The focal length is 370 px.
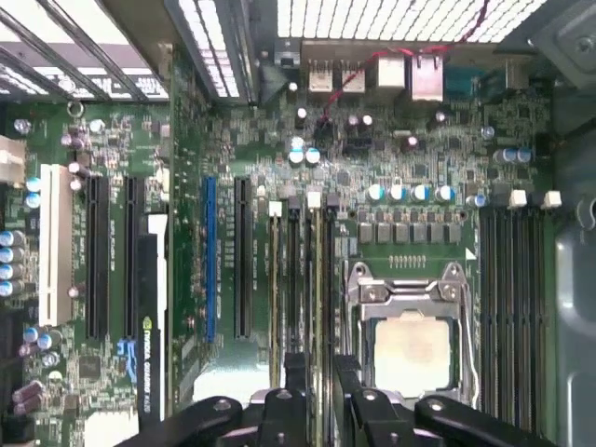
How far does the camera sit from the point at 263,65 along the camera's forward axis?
0.200 meters

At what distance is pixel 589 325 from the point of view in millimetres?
201

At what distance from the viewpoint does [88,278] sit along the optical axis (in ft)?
0.655

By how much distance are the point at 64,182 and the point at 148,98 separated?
0.213 ft

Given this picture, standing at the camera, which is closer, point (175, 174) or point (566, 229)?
point (175, 174)

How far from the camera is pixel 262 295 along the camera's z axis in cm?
21.2

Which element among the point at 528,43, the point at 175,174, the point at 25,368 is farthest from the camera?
the point at 25,368

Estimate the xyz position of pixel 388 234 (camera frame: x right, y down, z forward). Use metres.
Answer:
(0.053, 0.003, 0.212)

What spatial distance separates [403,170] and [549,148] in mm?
88

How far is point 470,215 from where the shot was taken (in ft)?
0.717

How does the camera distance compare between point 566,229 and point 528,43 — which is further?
point 566,229

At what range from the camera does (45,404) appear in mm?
205

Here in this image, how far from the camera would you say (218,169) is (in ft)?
0.698

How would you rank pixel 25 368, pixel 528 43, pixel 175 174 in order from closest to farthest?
pixel 175 174 → pixel 528 43 → pixel 25 368

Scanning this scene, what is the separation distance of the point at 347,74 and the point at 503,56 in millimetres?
82

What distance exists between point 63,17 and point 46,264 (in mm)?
123

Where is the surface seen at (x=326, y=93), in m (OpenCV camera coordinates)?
(0.017, -0.075, 0.204)

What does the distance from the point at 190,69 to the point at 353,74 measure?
89mm

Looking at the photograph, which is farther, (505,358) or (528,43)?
(505,358)

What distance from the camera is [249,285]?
8.26 inches

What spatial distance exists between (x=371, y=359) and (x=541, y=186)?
14.6 centimetres

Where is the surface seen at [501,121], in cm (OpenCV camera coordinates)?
(12.4, -6.5, 22.1)

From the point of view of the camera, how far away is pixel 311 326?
0.692ft
